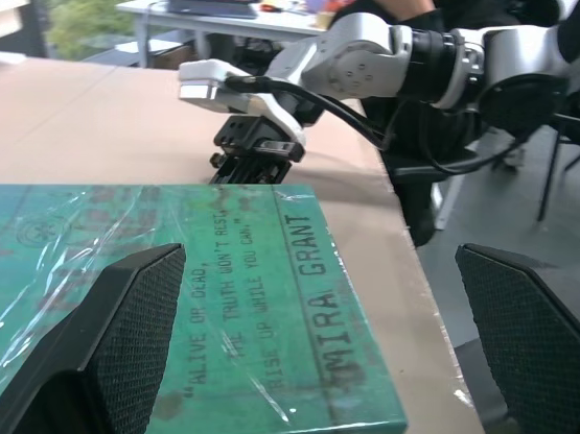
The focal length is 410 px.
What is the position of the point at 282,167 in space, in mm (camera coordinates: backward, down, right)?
(-338, -41, -6)

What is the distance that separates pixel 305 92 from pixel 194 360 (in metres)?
0.247

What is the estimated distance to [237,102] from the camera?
337 millimetres

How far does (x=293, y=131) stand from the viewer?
0.345 m

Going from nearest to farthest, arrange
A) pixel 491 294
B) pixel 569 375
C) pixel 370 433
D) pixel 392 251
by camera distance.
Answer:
pixel 569 375 < pixel 491 294 < pixel 370 433 < pixel 392 251

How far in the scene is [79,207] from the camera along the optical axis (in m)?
0.229

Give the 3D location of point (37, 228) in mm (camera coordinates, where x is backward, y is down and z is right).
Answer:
(-210, 6, -132)

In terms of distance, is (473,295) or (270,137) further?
(270,137)

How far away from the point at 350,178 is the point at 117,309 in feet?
1.159

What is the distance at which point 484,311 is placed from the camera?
8.9 cm

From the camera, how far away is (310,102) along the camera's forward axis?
0.369m

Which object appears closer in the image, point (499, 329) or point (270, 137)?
point (499, 329)

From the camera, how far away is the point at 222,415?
141 millimetres

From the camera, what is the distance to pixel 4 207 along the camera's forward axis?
0.221m

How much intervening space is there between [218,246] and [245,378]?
0.079 metres

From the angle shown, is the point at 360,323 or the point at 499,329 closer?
the point at 499,329

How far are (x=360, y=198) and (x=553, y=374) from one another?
1.026 feet

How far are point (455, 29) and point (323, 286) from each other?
26.3 centimetres

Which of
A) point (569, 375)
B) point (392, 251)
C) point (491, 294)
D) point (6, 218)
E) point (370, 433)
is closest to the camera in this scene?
point (569, 375)

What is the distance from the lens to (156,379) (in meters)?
0.079

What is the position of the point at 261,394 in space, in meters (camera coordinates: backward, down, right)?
(-0.149, 0.065, -0.010)

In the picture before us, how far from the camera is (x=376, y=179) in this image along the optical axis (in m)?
0.407

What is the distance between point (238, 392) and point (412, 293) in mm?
171
